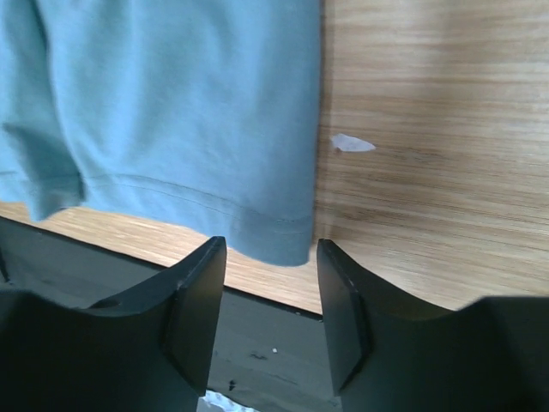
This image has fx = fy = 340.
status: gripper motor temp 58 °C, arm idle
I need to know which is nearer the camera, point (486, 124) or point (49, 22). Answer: Of point (486, 124) and point (49, 22), the shallower in depth is point (486, 124).
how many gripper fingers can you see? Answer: There are two gripper fingers in view.
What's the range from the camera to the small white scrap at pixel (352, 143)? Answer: The small white scrap at pixel (352, 143) has a depth from the camera of 0.128m.
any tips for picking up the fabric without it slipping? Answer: Pinch it firmly near the stitched edge and lift slowly so it doesn't snag or slide out.
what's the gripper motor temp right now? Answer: The gripper motor is at 58 °C.
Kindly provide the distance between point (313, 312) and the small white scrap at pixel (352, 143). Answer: Measured in 3D, the distance from point (313, 312) to the small white scrap at pixel (352, 143) is 0.097m.
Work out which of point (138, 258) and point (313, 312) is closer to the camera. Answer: Between point (138, 258) and point (313, 312), the lens is nearest to point (313, 312).
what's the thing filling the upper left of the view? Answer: blue fabric item
